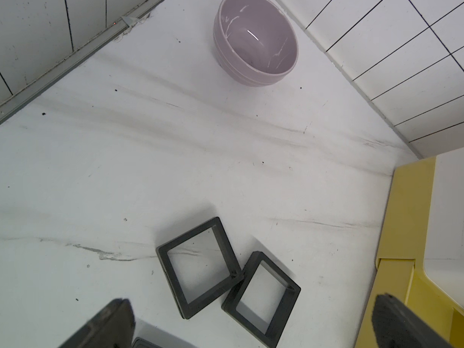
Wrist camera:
Along the line the hand is pointing, how far ahead of the fingertips does the boxes at (x=199, y=268) lie? Roughly is fine.
0.13 meters
The boxes at (x=199, y=268), left of the hand or right of it?
Left
